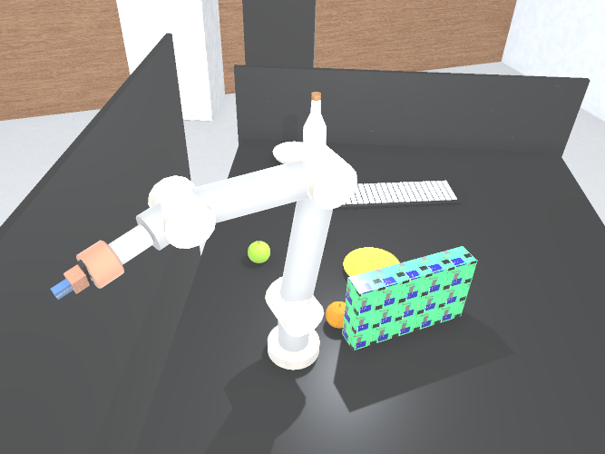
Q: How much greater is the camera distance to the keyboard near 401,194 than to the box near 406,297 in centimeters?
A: 53.5
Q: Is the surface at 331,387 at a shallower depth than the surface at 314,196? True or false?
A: False.
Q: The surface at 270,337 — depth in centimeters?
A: 120.4
